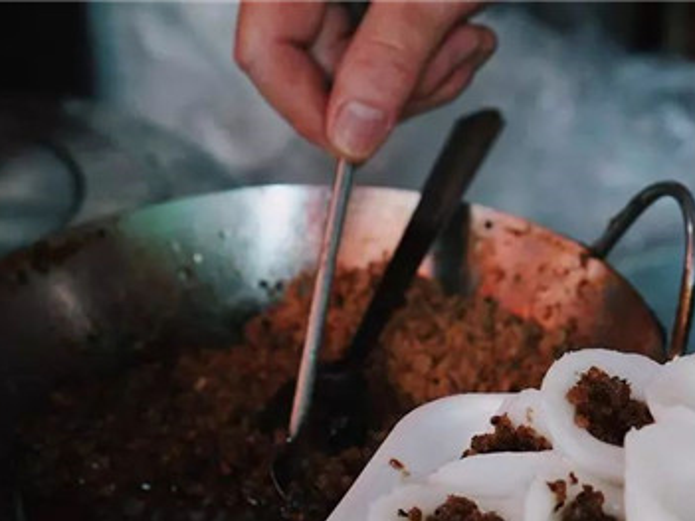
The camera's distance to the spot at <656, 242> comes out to 1.34 m.
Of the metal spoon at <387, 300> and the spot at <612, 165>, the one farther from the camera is the spot at <612, 165>.
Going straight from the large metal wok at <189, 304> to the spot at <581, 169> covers 0.36 m.
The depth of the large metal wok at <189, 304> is 1.11 m.
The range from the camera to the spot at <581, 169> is 1.39 m.
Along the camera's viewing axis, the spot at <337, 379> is 1.05 m out.
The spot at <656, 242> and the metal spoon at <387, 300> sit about 0.30 m from each other.
